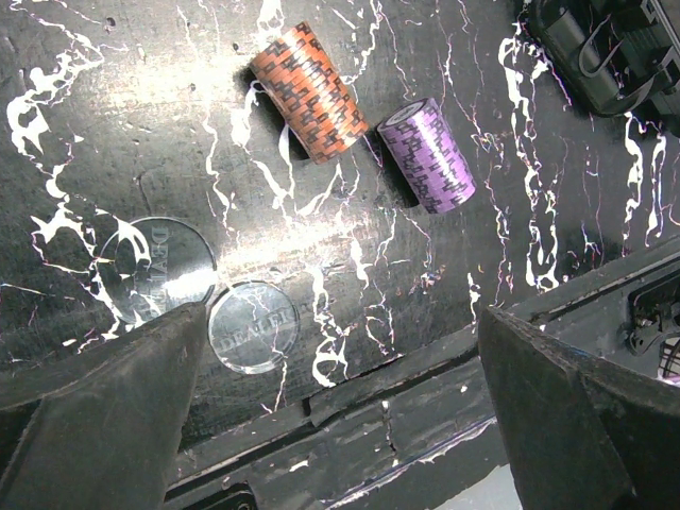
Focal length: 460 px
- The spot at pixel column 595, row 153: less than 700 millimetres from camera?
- Yes.
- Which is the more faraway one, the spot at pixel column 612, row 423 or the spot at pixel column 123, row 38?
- The spot at pixel column 123, row 38 lies farther out.
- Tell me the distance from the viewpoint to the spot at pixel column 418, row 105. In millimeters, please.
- It's 290 millimetres away.
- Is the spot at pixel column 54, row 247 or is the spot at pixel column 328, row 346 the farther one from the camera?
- Looks like the spot at pixel column 328, row 346.
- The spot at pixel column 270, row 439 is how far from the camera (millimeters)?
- The depth is 332 millimetres.
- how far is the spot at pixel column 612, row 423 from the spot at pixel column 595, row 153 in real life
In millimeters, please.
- They're about 404 millimetres apart.
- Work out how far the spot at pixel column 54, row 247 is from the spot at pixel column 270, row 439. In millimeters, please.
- The distance is about 193 millimetres.
